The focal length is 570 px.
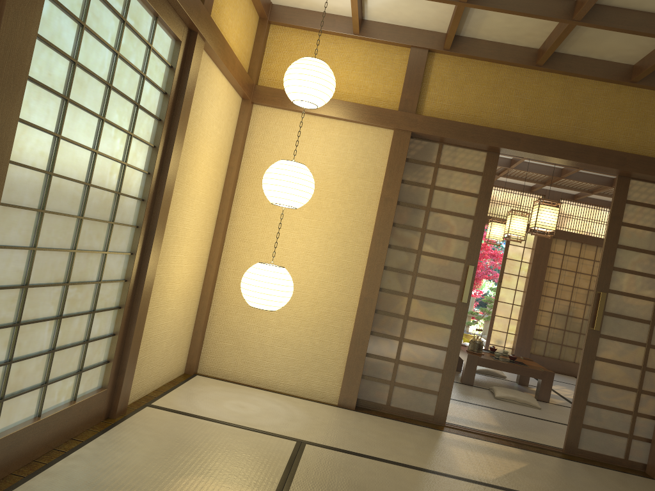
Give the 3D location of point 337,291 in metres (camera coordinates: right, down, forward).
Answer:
(0.08, 0.37, 4.52)

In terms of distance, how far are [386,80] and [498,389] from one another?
3627 millimetres

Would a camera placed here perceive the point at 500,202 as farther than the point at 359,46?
Yes

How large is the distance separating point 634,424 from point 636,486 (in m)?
0.64

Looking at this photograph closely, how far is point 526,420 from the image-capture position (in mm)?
5303

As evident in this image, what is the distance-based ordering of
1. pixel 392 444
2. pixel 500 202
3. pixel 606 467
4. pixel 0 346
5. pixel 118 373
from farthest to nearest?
pixel 500 202
pixel 606 467
pixel 392 444
pixel 118 373
pixel 0 346

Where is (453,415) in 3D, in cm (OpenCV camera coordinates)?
(108, 147, 488)

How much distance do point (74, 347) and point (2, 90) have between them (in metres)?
1.36

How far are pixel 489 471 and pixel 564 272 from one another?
677 cm

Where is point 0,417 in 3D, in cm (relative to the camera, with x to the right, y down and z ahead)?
(-128, 67, 222)

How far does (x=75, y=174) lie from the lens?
2.40 m

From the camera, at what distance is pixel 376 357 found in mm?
4597

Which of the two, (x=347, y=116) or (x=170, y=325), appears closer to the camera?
(x=170, y=325)

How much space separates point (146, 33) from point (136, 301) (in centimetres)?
143

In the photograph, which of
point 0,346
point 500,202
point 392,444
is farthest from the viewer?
point 500,202

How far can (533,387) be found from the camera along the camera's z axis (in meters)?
7.41

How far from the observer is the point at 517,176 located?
882 centimetres

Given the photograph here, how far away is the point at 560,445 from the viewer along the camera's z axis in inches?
181

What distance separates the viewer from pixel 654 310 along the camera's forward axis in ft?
14.6

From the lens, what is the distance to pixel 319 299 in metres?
4.52

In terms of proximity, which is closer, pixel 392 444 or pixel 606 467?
pixel 392 444

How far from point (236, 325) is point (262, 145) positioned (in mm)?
1469

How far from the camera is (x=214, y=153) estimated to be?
13.5ft
